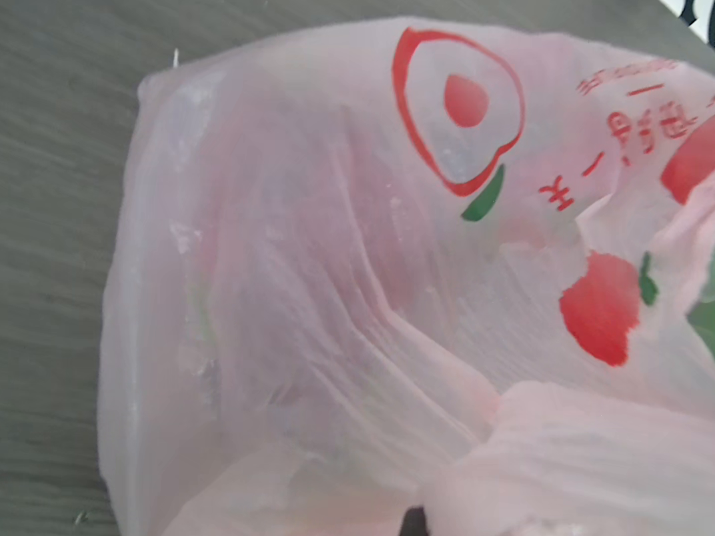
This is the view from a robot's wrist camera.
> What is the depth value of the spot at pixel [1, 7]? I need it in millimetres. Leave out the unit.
213
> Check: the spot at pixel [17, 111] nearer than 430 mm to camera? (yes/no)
yes
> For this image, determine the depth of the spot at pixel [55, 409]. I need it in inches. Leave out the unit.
7
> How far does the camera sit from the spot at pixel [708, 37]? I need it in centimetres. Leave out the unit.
57
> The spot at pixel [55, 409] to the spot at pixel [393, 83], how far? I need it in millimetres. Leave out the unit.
165
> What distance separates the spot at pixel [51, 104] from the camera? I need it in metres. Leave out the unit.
0.21
